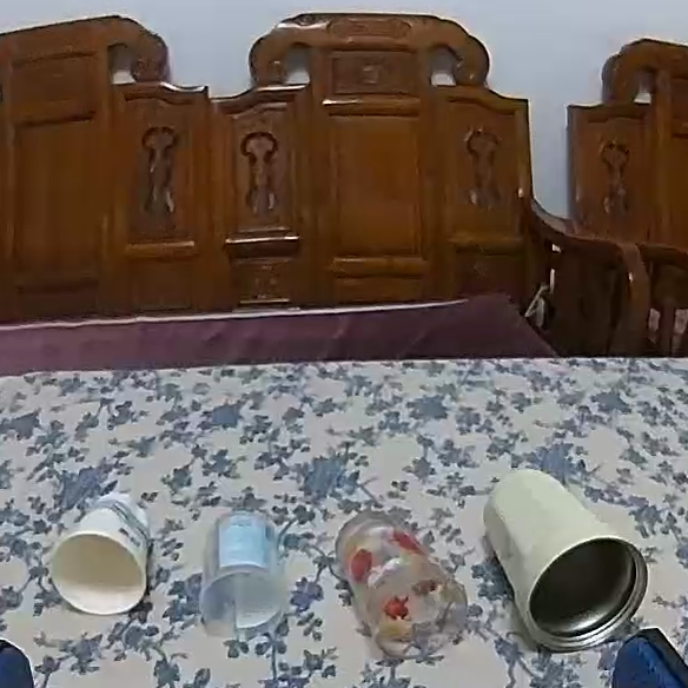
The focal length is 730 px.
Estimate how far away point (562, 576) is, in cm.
50.0
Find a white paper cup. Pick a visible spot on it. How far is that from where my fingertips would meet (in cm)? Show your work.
Where the fingertips would meet: at (324, 626), depth: about 13.1 cm
White paper cup: at (100, 564), depth: about 49.8 cm
Forward = object depth - fingertip depth = 49.8 - 13.1 = 36.7 cm
Right of the fingertips: about -16.2 cm
Down from the fingertips: about 5.6 cm
Total distance = sqrt(forward^2 + right^2 + down^2) = sqrt(36.7^2 + (-16.2)^2 + 5.6^2) = 40.5 cm
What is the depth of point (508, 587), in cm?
53.5
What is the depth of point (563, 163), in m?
1.553
